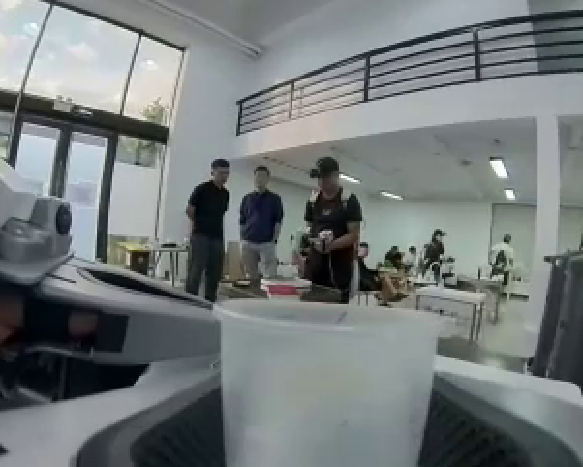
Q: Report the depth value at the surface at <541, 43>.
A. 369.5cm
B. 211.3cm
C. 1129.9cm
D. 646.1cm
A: B
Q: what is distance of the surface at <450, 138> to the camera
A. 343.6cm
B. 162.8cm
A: A
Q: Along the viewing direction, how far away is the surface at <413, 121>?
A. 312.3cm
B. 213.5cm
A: A
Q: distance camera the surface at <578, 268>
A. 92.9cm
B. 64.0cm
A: A
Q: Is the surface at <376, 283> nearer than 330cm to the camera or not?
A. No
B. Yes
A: A
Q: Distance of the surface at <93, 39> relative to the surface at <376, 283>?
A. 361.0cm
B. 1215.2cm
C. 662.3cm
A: C
